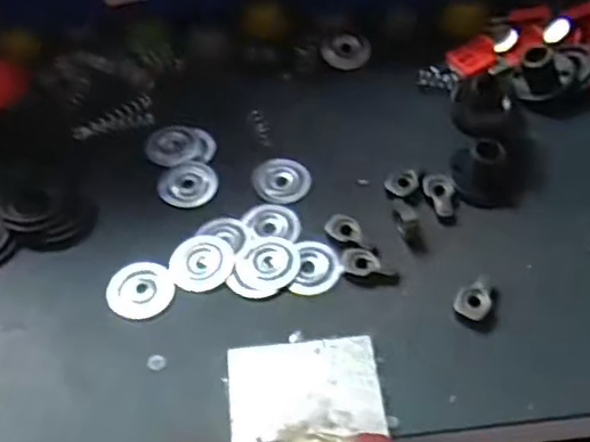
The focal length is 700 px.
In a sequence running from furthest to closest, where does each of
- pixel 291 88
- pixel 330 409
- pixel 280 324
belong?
pixel 291 88, pixel 280 324, pixel 330 409

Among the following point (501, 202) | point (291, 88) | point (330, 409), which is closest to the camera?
point (330, 409)

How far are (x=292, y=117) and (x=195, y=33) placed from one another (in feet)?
0.336

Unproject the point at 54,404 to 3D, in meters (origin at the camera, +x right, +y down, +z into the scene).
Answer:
(-0.120, 0.092, 0.351)

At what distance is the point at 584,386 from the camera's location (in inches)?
13.77

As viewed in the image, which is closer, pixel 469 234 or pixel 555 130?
pixel 469 234

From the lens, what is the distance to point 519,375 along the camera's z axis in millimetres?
356

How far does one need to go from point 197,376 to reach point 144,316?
47 millimetres

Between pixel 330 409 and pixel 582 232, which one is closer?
pixel 330 409

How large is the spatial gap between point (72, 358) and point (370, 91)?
25.9 centimetres

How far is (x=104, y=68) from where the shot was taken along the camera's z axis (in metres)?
0.489

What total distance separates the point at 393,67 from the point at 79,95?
21.7cm

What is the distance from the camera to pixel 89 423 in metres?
0.346

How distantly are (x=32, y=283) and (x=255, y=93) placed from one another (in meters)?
0.190

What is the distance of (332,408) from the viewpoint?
341 millimetres

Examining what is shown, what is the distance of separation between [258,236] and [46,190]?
0.133 metres

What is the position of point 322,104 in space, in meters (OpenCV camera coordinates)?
(0.018, -0.079, 0.474)

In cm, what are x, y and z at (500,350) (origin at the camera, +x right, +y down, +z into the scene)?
(10.6, 6.7, 36.3)

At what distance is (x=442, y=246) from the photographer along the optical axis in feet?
1.304

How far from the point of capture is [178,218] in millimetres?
420

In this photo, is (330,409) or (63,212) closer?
(330,409)

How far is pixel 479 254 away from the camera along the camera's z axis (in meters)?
0.395

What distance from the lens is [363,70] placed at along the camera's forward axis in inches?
19.53
